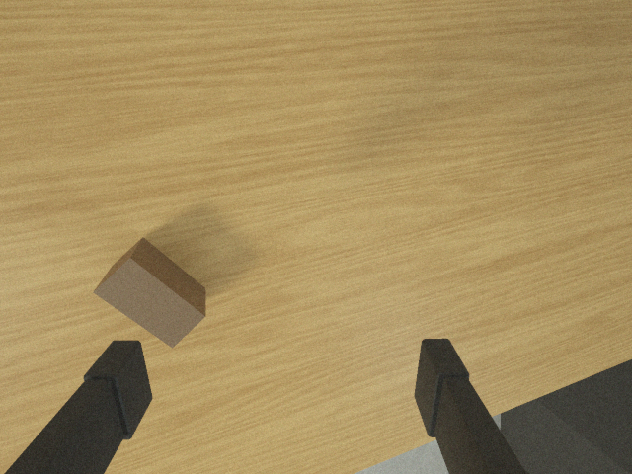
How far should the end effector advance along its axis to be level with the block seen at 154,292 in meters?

0.073m.

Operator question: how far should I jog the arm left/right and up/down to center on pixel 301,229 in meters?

Right by 0.003m, up by 0.002m.

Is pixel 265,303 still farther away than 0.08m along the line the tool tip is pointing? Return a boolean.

True

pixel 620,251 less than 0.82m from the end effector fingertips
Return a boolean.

True

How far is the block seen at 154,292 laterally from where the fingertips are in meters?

Left by 0.077m.

